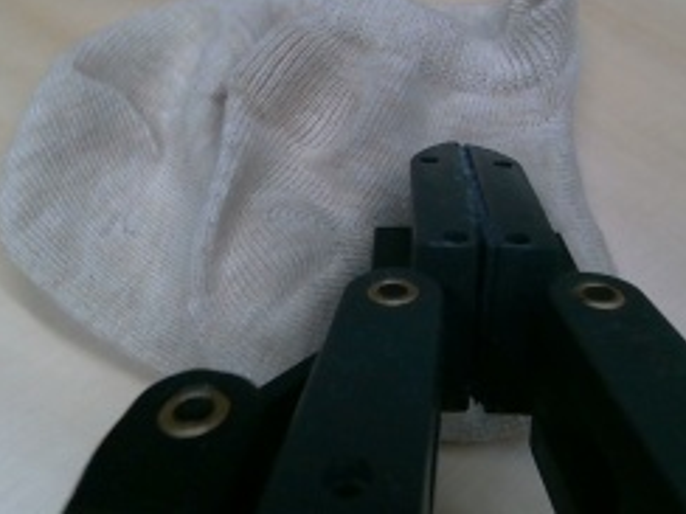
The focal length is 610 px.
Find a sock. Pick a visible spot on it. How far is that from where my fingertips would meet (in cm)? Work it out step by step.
Where the fingertips would meet: at (457, 223), depth ≈ 11.2 cm
Sock: at (229, 124), depth ≈ 9.1 cm
Ahead = object depth - fingertip depth = 9.1 - 11.2 = -2.1 cm
Right of the fingertips ≈ -3.6 cm
Down from the fingertips ≈ -1.6 cm
Total distance = √(ahead² + right² + down²) = √((-2.1)² + (-3.6)² + (-1.6)²) = 4.5 cm
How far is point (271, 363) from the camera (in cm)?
8.5
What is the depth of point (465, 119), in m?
0.104
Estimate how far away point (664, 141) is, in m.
0.128
